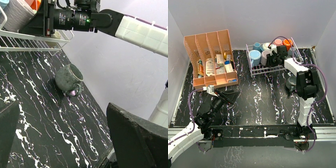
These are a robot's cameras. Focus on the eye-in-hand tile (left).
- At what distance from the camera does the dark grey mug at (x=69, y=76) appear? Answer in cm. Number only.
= 55.1
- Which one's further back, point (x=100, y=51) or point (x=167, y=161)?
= point (x=100, y=51)
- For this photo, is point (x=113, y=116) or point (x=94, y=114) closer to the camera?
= point (x=113, y=116)
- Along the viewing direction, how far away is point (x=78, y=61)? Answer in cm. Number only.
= 88.8
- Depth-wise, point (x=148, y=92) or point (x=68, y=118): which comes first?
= point (x=68, y=118)
